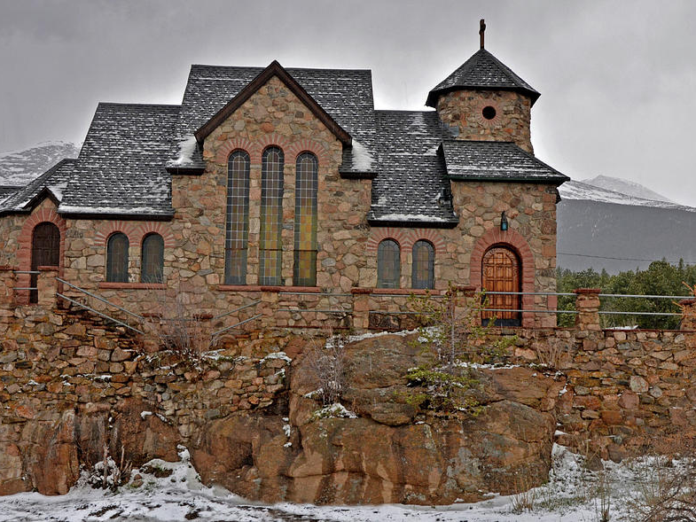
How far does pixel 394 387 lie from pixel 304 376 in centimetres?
231

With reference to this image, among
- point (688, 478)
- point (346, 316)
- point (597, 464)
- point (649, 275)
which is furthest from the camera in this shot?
point (649, 275)

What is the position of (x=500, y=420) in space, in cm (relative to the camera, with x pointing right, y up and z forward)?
(352, -368, 1524)

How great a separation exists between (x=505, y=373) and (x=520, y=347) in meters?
0.98

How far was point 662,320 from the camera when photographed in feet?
101

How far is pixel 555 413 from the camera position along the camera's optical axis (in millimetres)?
16650

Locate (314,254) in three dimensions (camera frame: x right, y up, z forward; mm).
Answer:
(-1084, 201, 21245)

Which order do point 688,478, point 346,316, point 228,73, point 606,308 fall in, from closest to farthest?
point 688,478 < point 346,316 < point 228,73 < point 606,308

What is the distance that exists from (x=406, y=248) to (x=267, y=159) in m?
5.36

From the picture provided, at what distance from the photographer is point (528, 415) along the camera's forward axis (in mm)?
15567

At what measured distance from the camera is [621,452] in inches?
647

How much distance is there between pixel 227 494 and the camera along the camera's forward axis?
15.0m

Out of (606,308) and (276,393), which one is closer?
(276,393)

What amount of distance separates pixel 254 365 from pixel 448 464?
217 inches

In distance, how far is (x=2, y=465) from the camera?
1616 centimetres

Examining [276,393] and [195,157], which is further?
[195,157]

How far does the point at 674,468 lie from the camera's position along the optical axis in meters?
13.8

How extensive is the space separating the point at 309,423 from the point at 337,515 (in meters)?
2.22

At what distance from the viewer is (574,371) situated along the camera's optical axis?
56.2ft

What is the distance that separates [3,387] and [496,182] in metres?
15.5

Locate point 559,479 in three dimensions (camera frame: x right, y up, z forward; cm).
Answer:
(482, -496, 1505)

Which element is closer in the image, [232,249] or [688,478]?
[688,478]

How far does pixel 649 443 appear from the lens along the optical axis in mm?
16301
